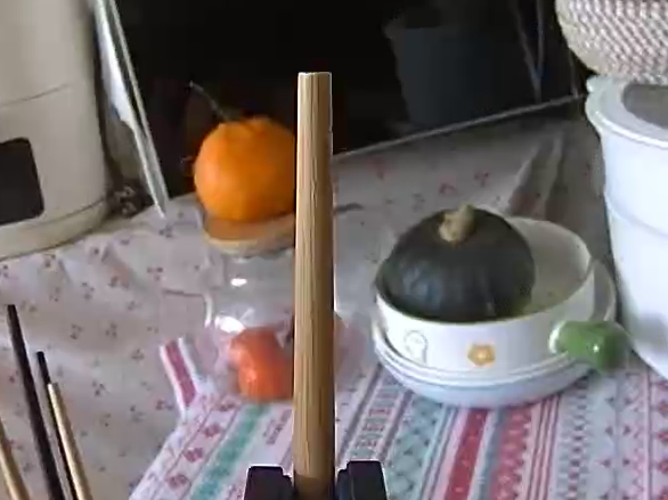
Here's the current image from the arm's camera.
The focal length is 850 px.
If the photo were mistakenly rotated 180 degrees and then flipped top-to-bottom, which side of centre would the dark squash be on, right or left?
left
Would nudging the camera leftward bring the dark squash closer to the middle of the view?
no
